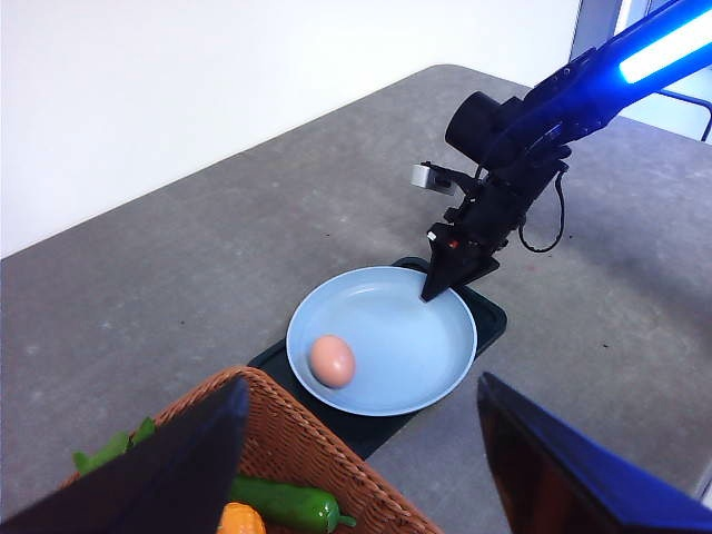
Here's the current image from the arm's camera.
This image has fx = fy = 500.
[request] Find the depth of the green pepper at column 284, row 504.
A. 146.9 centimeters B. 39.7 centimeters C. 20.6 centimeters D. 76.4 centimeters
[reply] B
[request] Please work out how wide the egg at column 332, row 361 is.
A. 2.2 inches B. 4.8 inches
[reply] A
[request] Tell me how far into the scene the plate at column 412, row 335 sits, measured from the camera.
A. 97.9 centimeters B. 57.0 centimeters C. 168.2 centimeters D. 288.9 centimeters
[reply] B
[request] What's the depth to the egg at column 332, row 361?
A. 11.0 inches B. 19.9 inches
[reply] B
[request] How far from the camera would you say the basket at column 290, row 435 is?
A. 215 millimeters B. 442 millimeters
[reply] B
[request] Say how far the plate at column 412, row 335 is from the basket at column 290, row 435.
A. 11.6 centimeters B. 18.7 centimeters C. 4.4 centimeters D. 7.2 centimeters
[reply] B
